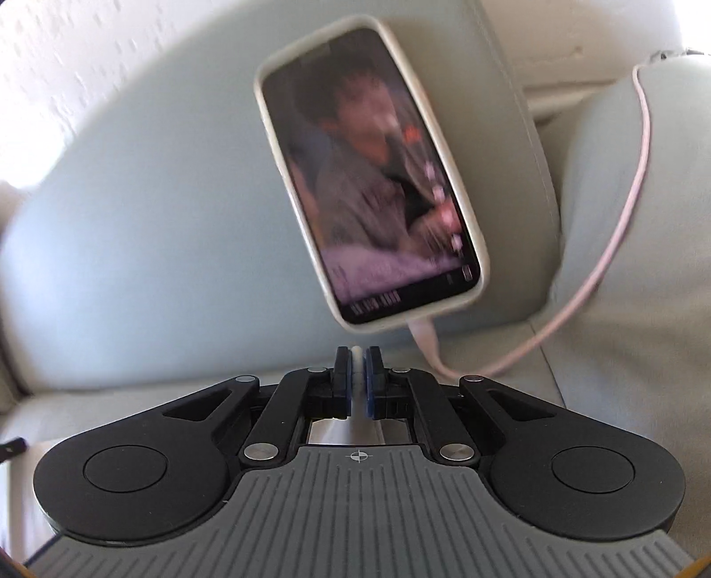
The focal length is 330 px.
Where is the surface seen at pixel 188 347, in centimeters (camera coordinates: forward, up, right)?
(20.9, -4.6, -12.4)

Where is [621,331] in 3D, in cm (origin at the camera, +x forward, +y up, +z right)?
(10.8, -2.0, 10.9)

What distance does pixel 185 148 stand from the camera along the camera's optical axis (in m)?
0.171

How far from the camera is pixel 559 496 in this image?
4.1 centimetres

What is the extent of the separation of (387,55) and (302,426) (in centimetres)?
15.8

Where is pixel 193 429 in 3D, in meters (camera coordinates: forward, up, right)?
(0.061, -0.032, -0.037)

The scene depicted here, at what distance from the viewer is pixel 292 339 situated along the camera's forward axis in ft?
0.623

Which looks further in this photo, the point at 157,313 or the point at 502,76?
the point at 157,313

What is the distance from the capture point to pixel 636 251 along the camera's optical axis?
10.9 cm

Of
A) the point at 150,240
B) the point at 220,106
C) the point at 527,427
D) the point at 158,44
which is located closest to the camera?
the point at 527,427

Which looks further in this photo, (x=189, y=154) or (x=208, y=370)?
(x=208, y=370)

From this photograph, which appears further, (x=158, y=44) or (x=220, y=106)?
(x=158, y=44)

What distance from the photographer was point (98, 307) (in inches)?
8.76

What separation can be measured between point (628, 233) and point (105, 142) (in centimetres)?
34.2

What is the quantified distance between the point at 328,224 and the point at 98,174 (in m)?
0.205

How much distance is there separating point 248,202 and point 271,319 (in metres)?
0.069

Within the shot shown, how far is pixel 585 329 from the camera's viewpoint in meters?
0.125

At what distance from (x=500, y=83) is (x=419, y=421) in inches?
6.13

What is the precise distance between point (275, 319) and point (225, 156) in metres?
0.099

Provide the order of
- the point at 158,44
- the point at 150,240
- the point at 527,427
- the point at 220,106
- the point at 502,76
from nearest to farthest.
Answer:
1. the point at 527,427
2. the point at 502,76
3. the point at 220,106
4. the point at 150,240
5. the point at 158,44

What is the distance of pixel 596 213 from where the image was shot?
5.43 inches

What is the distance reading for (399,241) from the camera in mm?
150

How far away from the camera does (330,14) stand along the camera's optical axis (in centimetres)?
13.6
